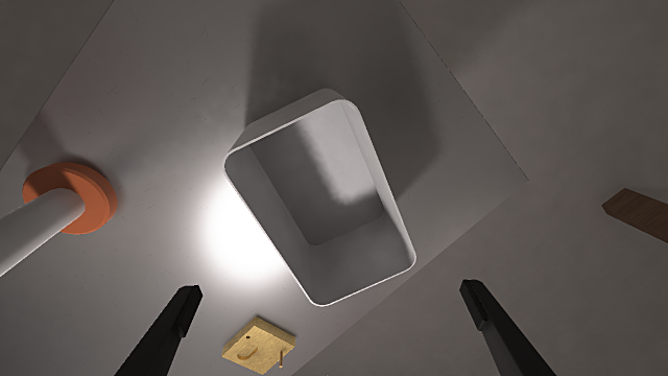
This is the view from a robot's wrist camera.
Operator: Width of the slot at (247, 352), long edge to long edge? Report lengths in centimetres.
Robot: 2.2
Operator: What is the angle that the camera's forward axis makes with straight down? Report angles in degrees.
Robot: 25
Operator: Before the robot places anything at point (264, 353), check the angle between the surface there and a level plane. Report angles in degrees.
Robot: 0
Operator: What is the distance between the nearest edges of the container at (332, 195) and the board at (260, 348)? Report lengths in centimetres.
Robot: 16.3
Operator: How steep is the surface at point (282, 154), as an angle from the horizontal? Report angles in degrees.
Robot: 0
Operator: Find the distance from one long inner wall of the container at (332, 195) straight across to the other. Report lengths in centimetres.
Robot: 12.5
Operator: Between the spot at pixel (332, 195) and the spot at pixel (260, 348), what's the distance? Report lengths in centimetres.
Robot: 29.6
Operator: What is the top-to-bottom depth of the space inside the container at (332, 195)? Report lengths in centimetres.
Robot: 11.6
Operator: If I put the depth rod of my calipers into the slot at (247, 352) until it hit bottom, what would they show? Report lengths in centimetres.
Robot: 0.6
